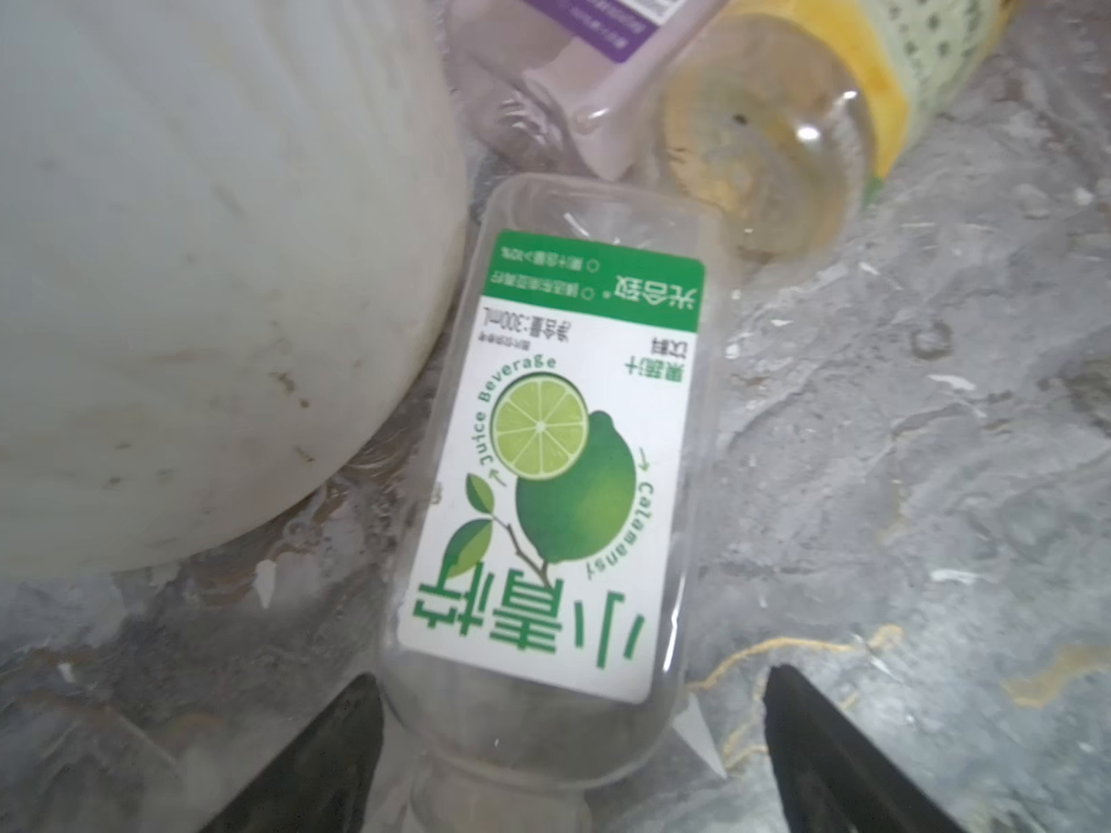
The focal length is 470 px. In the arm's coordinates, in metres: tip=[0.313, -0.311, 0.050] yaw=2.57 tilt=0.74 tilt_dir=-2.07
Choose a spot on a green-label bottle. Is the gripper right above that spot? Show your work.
Green-label bottle: pixel (548, 462)
Going straight down, the gripper lands at: (570, 700)
Offset right in the image ~ -0.004 m
Offset up in the image ~ 0.045 m
Image right, in the arm's axes = (cos(yaw), sin(yaw)) = (cos(2.57), sin(2.57)) = (-0.841, 0.541)
Image up, in the arm's axes = (-sin(yaw), cos(yaw)) = (-0.541, -0.841)
Move = offset right * image right + offset up * image up = -0.004 * (-0.841, 0.541) + 0.045 * (-0.541, -0.841) = (-0.021, -0.040) m
New position = tip + move = (0.313, -0.311) + (-0.021, -0.040) = (0.292, -0.351) m
Length of the move = sqrt((-0.021)**2 + (-0.040)**2) = 0.045 m
Lined up (within 0.02 m)? 0.045 >= 0.02, so no
